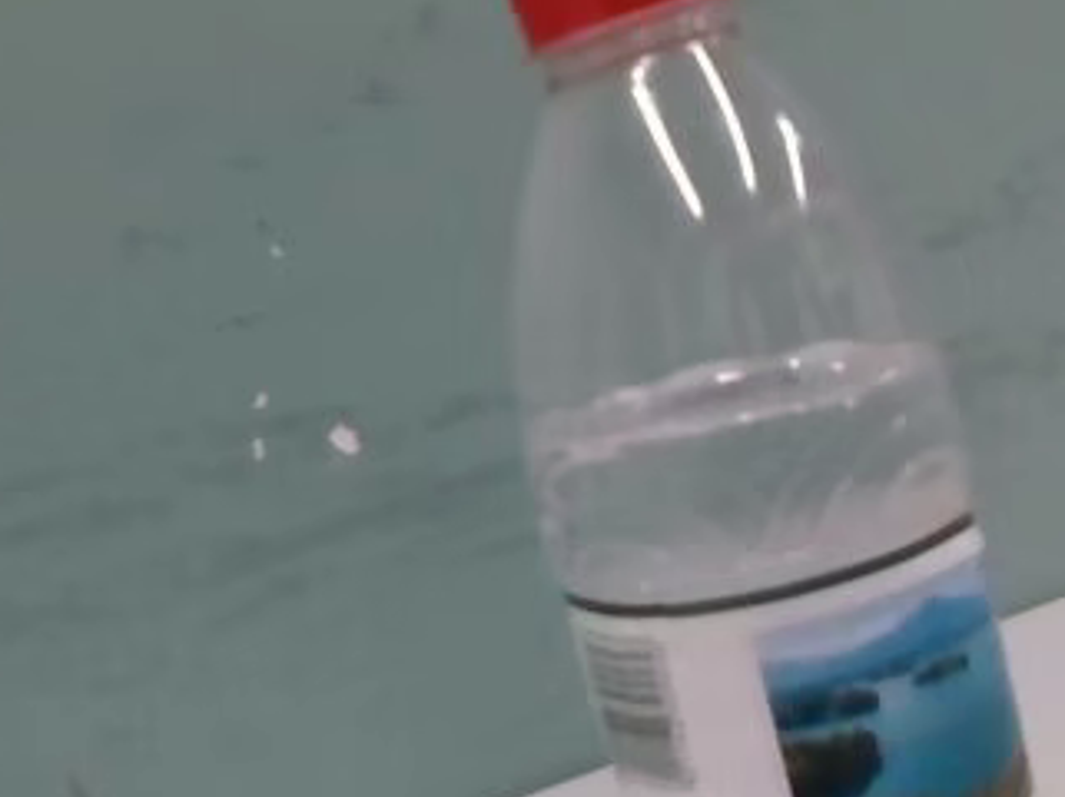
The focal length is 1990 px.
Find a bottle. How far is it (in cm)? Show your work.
Location: (741, 426)
Edges: (562, 583), (965, 501)
Apparent size = sqrt((965 - 562)**2 + (583 - 501)**2) = 411 px
Actual size ~ 5.9 cm
Distance = focal length * actual size / apparent size = 1990 * 5.9 / 411 = 28.6 cm
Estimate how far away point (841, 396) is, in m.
0.283
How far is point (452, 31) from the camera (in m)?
0.574
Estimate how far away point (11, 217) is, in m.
0.546
